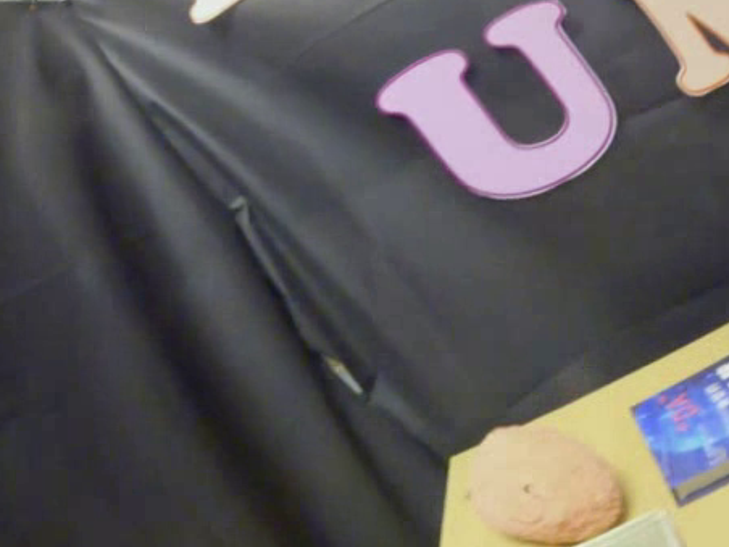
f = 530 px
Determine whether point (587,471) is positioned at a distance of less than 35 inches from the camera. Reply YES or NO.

YES

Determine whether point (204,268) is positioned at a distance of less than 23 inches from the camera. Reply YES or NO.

NO

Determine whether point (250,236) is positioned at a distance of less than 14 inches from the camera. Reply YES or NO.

NO

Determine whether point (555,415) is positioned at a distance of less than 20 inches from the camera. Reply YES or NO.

NO

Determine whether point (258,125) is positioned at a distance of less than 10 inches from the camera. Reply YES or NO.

NO

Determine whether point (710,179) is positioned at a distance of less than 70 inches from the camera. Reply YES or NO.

YES

